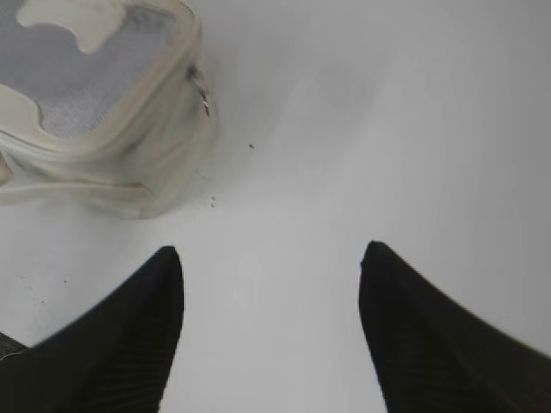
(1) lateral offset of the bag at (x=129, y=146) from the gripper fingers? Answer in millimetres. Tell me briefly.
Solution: Should be 90 millimetres to the left.
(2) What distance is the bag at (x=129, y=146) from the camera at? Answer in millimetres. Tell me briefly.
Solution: About 276 millimetres from the camera.
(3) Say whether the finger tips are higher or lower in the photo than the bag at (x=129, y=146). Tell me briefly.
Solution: The finger tips are lower in the photo.
